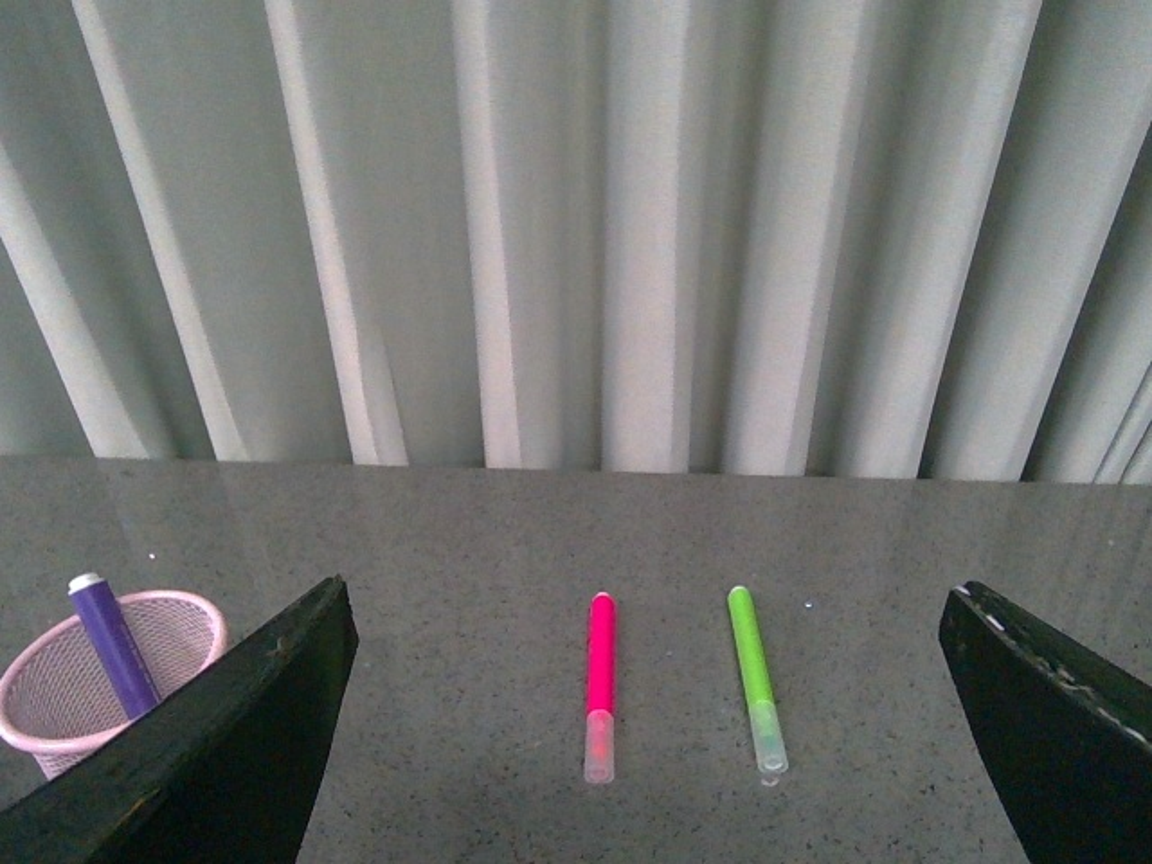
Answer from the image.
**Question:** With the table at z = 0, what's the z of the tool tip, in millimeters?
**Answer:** 268 mm

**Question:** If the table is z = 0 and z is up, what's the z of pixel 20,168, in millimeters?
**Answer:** 262 mm

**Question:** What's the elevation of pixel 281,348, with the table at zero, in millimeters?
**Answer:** 102 mm

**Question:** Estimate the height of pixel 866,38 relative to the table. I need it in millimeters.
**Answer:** 341 mm

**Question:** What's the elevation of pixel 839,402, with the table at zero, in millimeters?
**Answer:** 49 mm

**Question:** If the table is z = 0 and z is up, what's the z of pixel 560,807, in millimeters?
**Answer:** 0 mm

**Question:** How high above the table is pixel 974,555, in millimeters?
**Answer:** 0 mm

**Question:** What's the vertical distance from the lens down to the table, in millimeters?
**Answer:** 336 mm

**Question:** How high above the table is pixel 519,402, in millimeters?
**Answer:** 67 mm

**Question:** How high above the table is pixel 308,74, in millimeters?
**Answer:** 323 mm

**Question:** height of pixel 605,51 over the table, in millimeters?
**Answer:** 334 mm

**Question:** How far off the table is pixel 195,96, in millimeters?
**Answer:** 309 mm

